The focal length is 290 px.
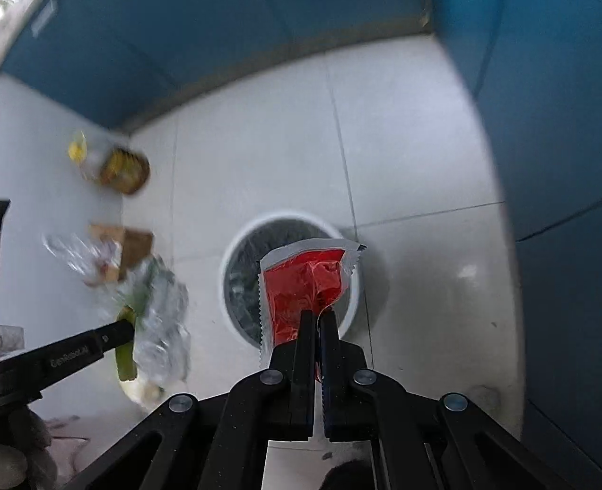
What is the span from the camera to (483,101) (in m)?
0.492

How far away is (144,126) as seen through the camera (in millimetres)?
1025

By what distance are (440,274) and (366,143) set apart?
0.373 m

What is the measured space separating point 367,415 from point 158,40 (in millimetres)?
922

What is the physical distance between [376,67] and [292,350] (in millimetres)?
871

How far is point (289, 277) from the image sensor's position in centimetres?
13.4

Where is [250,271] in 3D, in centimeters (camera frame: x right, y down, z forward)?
(-9.3, 4.8, 53.4)

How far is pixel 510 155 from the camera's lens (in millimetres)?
436

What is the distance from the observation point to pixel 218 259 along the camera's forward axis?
80.5cm

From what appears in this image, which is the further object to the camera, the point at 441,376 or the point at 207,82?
the point at 207,82

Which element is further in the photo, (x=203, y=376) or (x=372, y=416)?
(x=203, y=376)

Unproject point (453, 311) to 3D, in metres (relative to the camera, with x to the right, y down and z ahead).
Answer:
(0.341, 0.150, 0.583)

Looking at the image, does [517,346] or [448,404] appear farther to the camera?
[517,346]

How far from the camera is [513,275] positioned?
1.774 feet

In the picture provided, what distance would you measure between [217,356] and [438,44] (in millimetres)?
1145

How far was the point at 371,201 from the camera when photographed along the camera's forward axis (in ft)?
2.234

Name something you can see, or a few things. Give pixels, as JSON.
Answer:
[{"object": "stalk", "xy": [125, 356]}, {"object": "red sauce packet", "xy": [301, 292]}]

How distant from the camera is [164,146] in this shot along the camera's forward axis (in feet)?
3.170
